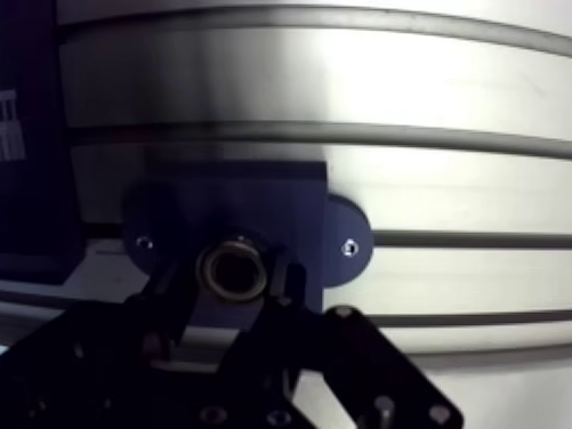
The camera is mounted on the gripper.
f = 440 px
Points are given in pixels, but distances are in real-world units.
range point <372, 290> to point <387, 326>: 2.8 centimetres
point <372, 290> z distance from camera: 21.5 centimetres
range to point <557, 72>: 16.2 centimetres
point <459, 225> depth value: 19.7 centimetres
point <387, 326> distance from viewpoint: 22.7 centimetres
measured depth of point <397, 175>: 19.0 centimetres
nearest pick (point <545, 154>, point <557, 398>): Point <545, 154>
